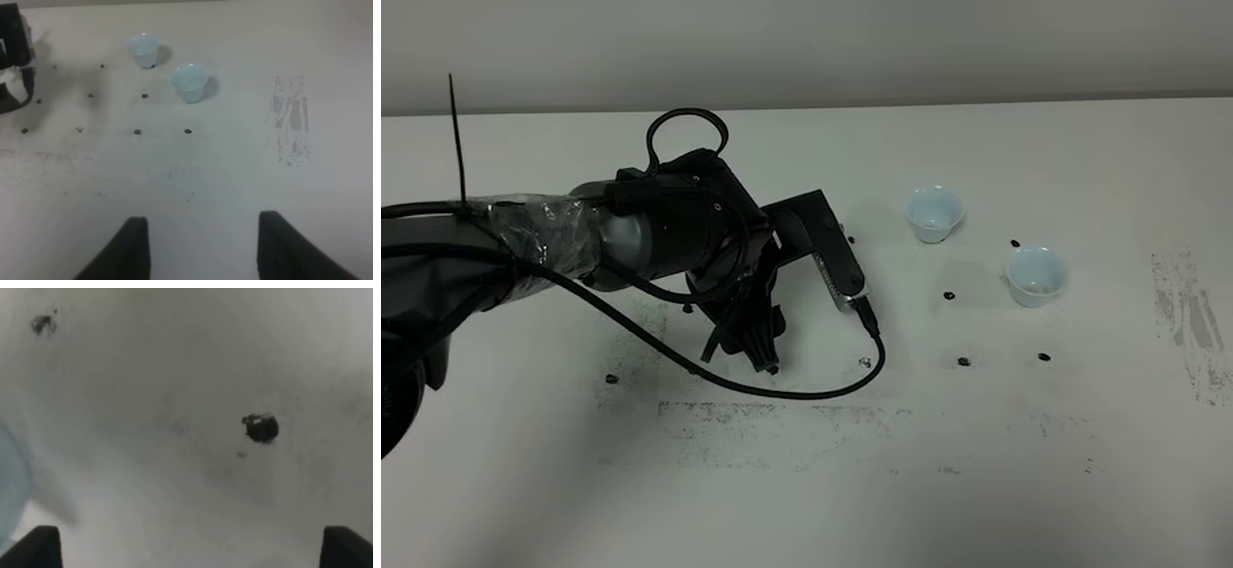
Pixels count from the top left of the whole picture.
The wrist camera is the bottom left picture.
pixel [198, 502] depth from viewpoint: 156 mm.
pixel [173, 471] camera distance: 157 mm.
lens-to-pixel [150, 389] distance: 153 mm.
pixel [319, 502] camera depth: 140 mm.
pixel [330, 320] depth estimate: 127 mm.
